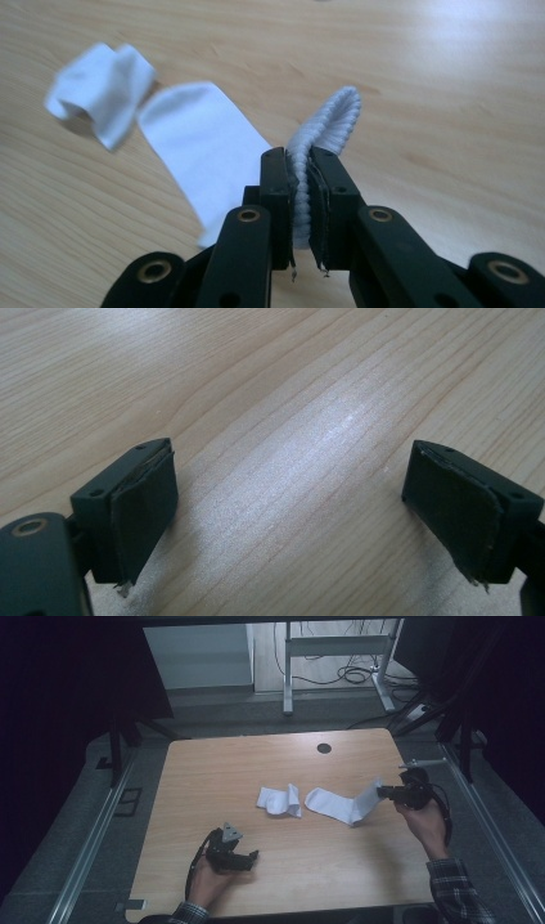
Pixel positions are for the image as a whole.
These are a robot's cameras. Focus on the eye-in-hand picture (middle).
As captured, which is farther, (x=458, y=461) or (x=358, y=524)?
(x=358, y=524)

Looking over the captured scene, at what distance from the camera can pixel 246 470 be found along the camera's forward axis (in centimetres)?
10.7

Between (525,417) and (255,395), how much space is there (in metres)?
0.117

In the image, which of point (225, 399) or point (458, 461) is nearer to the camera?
point (458, 461)

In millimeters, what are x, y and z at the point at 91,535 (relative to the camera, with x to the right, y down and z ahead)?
(-41, 17, 62)

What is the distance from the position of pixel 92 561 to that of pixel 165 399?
7.4 centimetres

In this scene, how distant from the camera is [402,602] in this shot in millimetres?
90

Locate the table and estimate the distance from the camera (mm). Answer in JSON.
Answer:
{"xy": [334, 428], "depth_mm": 115}

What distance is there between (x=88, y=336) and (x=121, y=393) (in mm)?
40

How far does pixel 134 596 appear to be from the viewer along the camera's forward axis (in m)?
0.088

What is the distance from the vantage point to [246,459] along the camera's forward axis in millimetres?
109

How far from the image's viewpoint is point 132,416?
115mm

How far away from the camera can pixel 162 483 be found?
0.082m

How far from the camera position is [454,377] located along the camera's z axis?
0.128m

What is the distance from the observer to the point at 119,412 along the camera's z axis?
0.380 ft

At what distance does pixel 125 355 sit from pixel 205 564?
0.102 meters

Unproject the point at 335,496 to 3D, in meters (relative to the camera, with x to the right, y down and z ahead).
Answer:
(0.024, 0.013, 0.104)

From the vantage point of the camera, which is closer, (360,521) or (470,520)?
(470,520)
